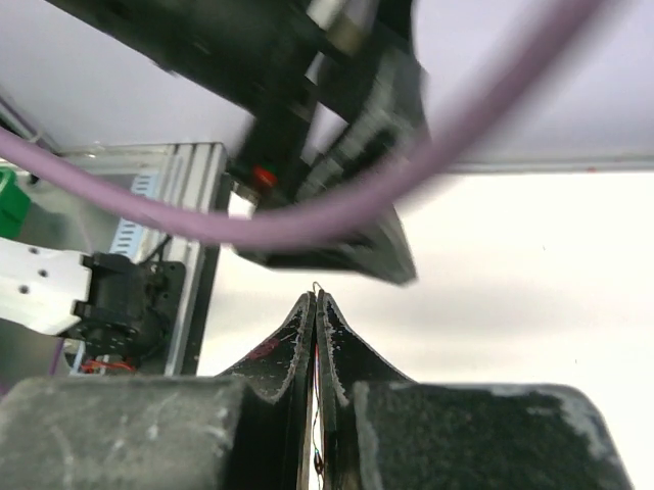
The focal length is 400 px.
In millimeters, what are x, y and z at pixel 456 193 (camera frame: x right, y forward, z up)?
(176, 544, 75)

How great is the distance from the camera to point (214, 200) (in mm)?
588

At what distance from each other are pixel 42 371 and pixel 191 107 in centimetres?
39.4

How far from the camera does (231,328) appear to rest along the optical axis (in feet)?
1.603

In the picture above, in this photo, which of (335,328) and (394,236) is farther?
(394,236)

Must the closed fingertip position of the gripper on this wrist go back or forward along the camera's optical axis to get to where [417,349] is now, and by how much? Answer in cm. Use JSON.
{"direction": "forward", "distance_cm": 30.3}

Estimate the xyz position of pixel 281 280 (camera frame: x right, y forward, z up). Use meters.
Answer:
(-0.058, 0.511, -0.041)

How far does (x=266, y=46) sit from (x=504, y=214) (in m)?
0.468

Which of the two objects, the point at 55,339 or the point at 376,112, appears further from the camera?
the point at 55,339

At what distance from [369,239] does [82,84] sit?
0.562 meters

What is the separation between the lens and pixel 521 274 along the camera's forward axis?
0.481 metres

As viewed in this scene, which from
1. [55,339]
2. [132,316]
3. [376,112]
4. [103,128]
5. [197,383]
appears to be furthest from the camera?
[103,128]

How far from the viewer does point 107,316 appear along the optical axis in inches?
14.34

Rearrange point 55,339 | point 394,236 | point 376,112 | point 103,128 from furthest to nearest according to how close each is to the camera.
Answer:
point 103,128, point 55,339, point 394,236, point 376,112

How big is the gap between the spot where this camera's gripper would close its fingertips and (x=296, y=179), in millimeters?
46

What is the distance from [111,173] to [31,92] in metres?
0.145

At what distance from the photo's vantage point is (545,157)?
1.963 feet

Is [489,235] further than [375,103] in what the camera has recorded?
Yes

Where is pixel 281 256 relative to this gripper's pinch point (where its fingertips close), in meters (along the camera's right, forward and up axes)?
(-0.015, 0.020, 0.017)

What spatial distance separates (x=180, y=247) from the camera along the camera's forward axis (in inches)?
21.51

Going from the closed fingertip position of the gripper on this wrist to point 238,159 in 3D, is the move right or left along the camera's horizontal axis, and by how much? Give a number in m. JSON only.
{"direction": "left", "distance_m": 0.031}

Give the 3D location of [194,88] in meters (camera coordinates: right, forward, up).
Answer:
(-0.179, 0.539, 0.217)

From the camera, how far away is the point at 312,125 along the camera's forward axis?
0.142 m

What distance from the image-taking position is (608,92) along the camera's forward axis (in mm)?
510

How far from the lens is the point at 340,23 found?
10.9cm

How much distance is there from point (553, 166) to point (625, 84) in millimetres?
125

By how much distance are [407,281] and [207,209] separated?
0.445 meters
